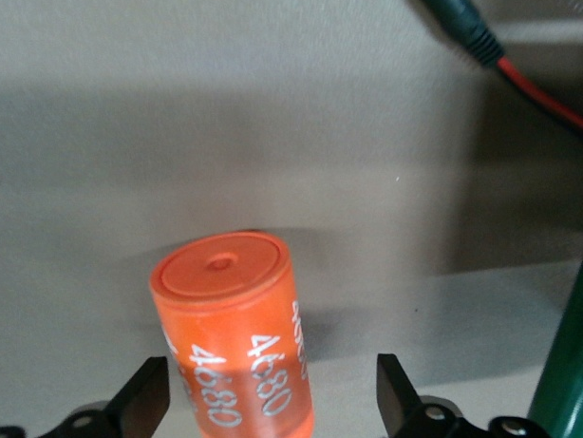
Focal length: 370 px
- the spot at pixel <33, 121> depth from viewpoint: 11.6 centimetres
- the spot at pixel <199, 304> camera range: 10.5 centimetres
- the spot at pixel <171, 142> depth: 12.6 centimetres
